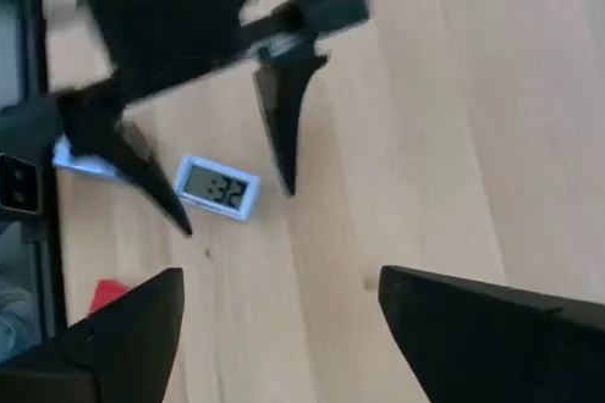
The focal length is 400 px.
how wide the small white digital display is in cm? Round it. Use a full sentence.
Answer:
For the small white digital display, the width is 4 centimeters.
Find the distance between the wooden table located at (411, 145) and the camera. (Unit: cm) Round it. Use a full sentence.
Answer:
Relative to the camera, the wooden table sits at a depth of 29 centimeters.
how long is the thing, the small white digital display
(Unit: cm) Round it. Use a full sentence.
Answer:
The actual length of the small white digital display is close to 6 centimeters.
